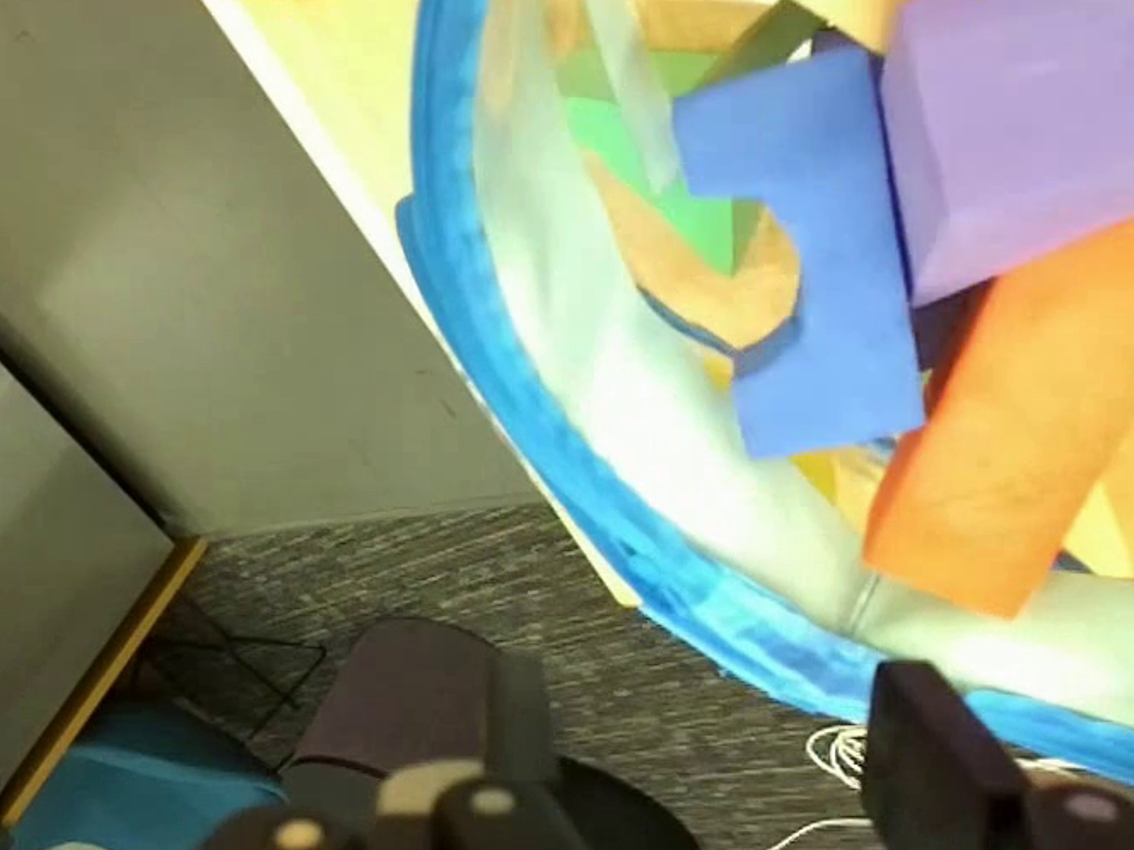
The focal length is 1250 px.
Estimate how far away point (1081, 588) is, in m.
0.279
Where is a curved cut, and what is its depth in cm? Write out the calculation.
Location: (861, 270)
Edge pixels: (772, 69), (834, 448)
Apparent size = sqrt((834 - 772)^2 + (448 - 69)^2) = 384 px
Physical size: about 8.2 cm
Distance from the camera = focal length * physical size / apparent size = 1250 * 8.2 / 384 = 26.7 cm
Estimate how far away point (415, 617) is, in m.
2.481
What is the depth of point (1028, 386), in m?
0.251
